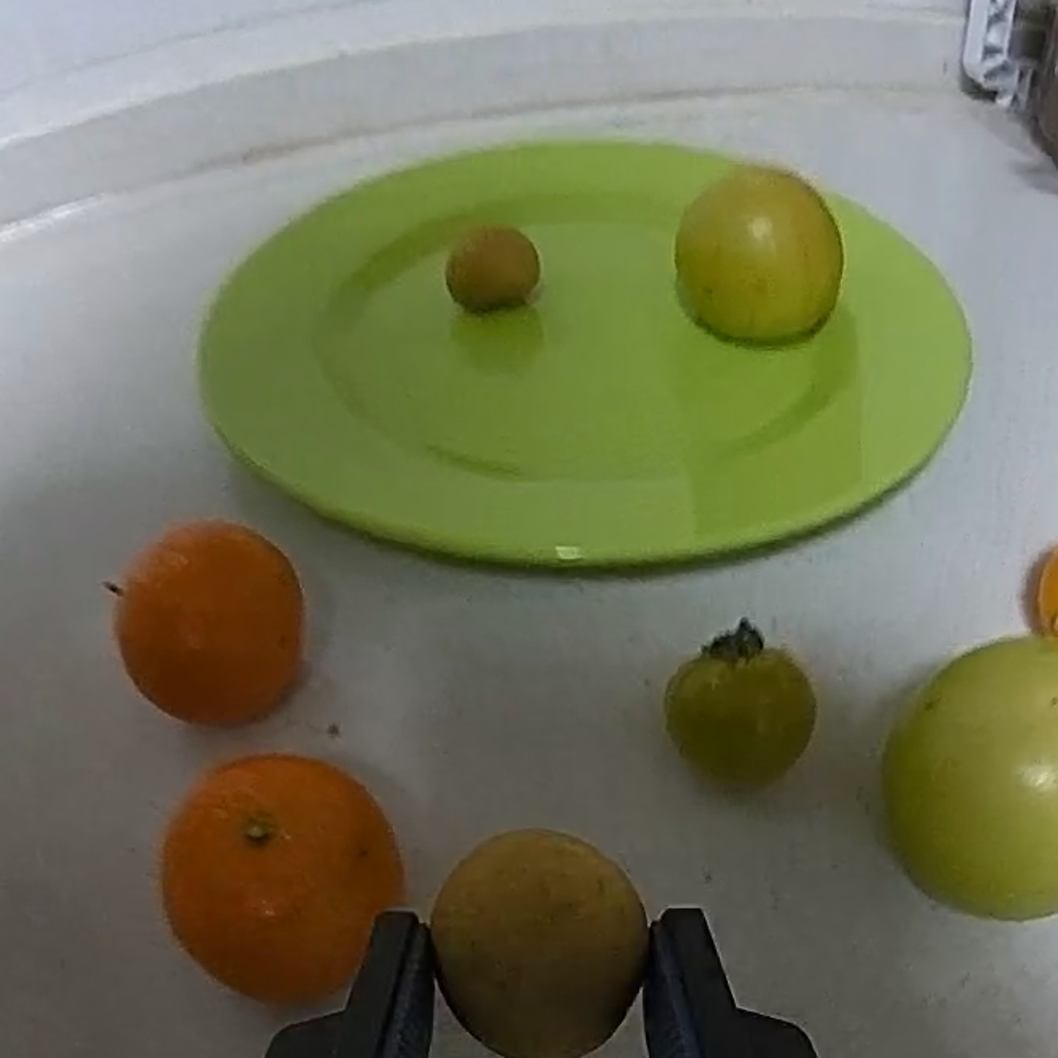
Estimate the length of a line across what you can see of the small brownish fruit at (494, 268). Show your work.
Real size ≈ 2.9 cm
Edge pixels: (444, 276), (540, 262)
Size in the image = √((540 - 444)² + (276 - 262)²) = 97 px
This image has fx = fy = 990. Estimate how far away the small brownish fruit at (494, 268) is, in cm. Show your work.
Depth = focal length · real size / size in the image = 990 · 2.9 / 97 = 29.6 cm
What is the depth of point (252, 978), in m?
0.152
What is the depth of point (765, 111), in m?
0.414
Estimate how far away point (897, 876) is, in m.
0.179
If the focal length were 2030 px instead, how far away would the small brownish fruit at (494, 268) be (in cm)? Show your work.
Depth = focal length · real size / size in the image = 2030 · 2.9 / 97 = 60.7 cm
